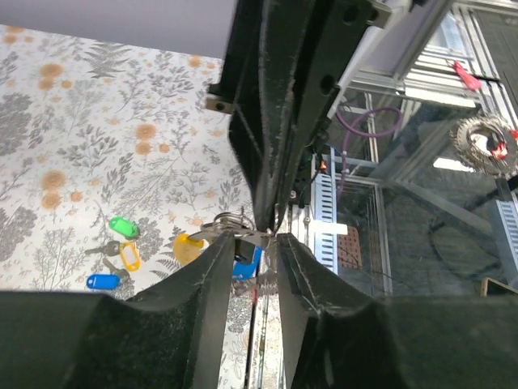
- Looking at the image, does the green-tagged key at pixel (x=119, y=224) sit to the right of the end effector? True or false?
- false
- Suppose you drive the end effector forward by 10 cm. Would you still come up short of the yellow plastic tag at pixel (x=130, y=257)? True or false?
- true
- Report the distance the green-tagged key at pixel (x=119, y=224) lies ahead of the fingertips along the gripper's heading. (in cm)
- 21.4 cm
- Would the blue tag at pixel (x=98, y=281) remain out ahead of the end effector after it moves 20 cm forward? True or false?
- false
- L/R offset to the yellow plastic tag at pixel (x=130, y=257) from the tips? (in cm)
- left by 19.9 cm
